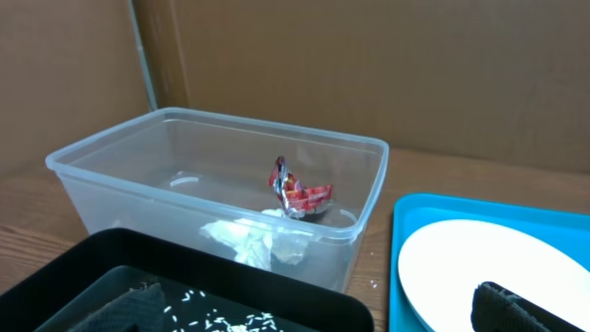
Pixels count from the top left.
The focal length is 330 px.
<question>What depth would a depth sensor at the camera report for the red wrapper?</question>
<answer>~34.4 centimetres</answer>
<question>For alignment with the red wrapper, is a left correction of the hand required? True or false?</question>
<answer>True</answer>
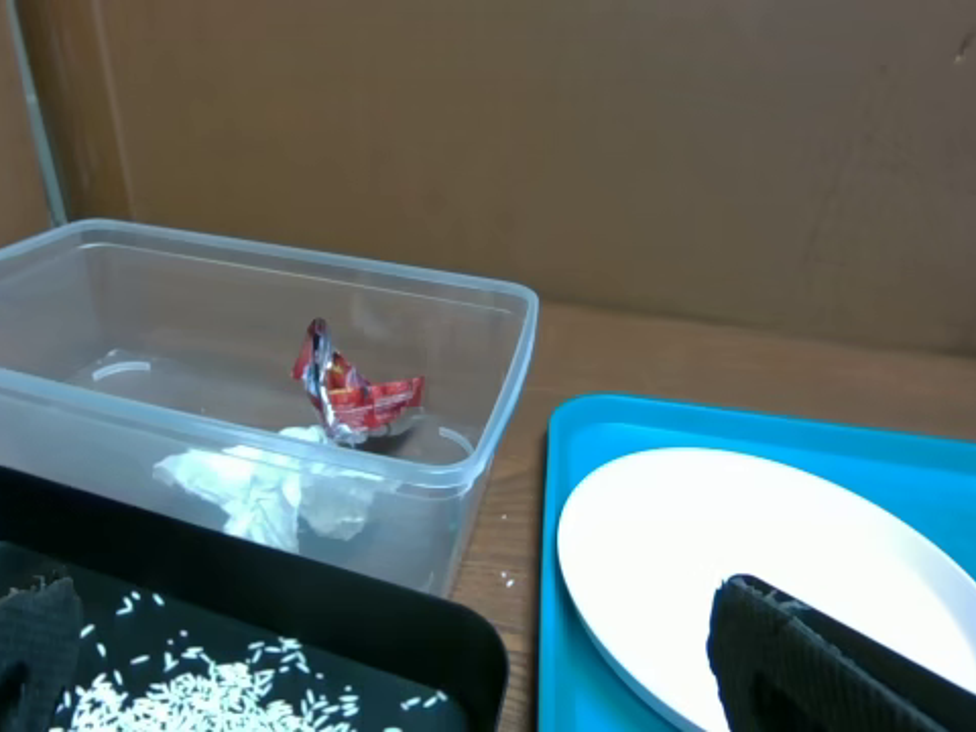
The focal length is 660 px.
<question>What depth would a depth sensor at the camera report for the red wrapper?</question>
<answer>~34.4 centimetres</answer>
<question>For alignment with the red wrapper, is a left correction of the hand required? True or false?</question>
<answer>True</answer>
